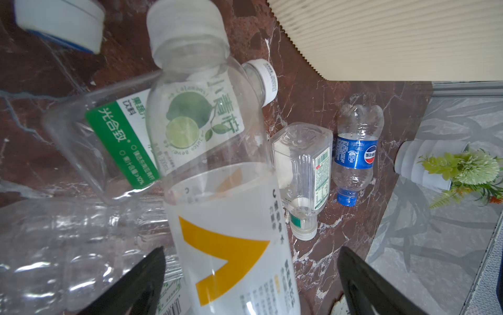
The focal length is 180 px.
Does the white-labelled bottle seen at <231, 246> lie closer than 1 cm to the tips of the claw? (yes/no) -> no
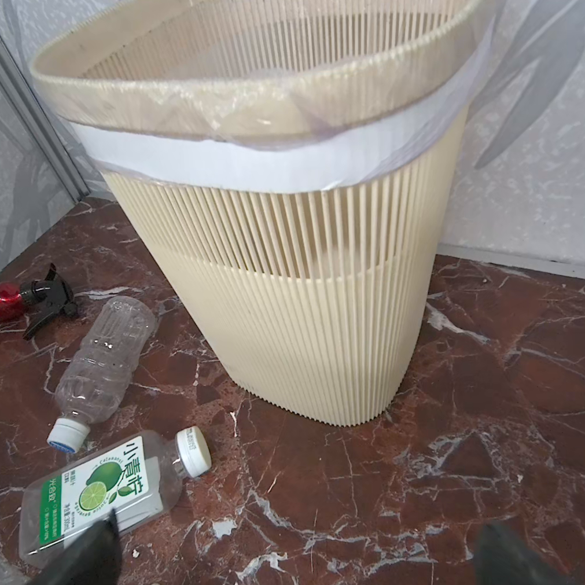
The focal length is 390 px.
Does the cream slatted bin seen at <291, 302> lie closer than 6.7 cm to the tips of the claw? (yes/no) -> no
